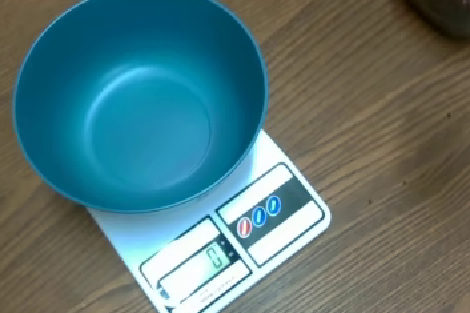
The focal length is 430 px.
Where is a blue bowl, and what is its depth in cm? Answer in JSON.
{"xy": [141, 91], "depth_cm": 35.1}
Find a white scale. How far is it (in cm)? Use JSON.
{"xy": [201, 248], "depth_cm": 33.1}
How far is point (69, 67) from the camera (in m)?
0.322
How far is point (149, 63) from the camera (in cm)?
35.0
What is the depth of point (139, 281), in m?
0.326
